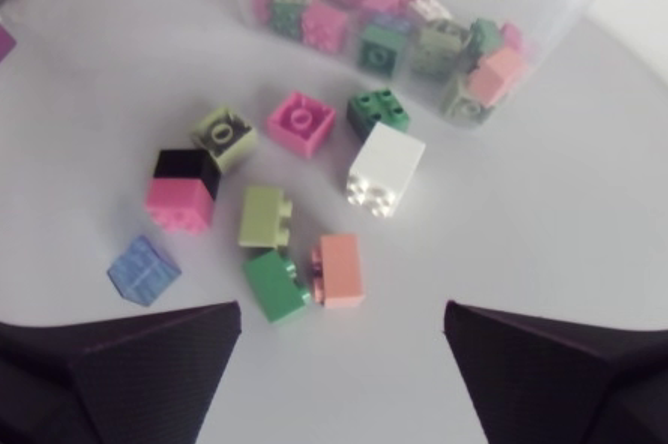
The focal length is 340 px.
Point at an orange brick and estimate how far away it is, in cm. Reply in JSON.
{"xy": [340, 270], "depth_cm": 16.1}
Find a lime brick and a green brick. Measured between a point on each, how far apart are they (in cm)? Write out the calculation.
Lime brick: at (267, 215), depth ≈ 16.8 cm
Green brick: at (273, 284), depth ≈ 15.6 cm
Difference across the image ≈ 3.3 cm
Depth difference = 16.8 - 15.6 = 1.2 cm
Total distance = √(difference across the image² + depth difference²) = √(3.3² + 1.2²) = 3.5 cm
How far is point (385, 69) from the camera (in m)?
0.233
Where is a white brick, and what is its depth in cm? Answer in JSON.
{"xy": [385, 165], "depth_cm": 18.5}
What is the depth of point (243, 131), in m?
0.197
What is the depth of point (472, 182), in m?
0.222
